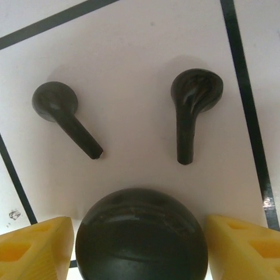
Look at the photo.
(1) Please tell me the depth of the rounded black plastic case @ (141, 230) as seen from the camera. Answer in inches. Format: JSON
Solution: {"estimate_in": 3.0}
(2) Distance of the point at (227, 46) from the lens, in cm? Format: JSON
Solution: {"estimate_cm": 7.7}
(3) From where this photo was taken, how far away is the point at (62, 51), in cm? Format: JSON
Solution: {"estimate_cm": 8.5}
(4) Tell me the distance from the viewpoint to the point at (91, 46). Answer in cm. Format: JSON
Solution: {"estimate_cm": 8.3}
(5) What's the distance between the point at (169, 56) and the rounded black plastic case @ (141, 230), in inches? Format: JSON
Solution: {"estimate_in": 2.4}
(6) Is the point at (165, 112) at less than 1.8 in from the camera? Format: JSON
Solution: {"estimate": false}
